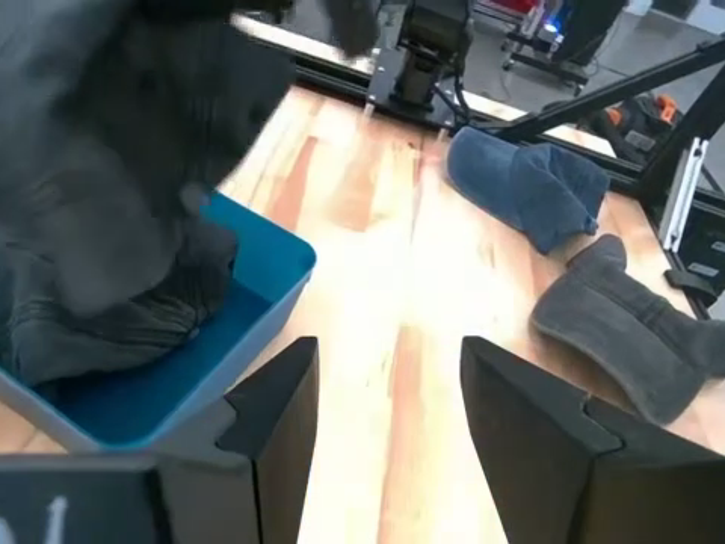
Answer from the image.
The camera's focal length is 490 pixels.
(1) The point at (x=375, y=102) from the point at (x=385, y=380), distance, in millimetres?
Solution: Approx. 429 millimetres
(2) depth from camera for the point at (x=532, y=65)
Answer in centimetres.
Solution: Approx. 371.9 centimetres
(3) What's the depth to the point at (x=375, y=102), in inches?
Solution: Approx. 26.2 inches
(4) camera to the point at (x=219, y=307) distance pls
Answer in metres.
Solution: Approx. 0.368 metres
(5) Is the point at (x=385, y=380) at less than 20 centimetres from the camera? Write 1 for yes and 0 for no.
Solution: 0
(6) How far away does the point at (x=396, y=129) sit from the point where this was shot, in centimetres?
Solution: Approx. 66.6 centimetres
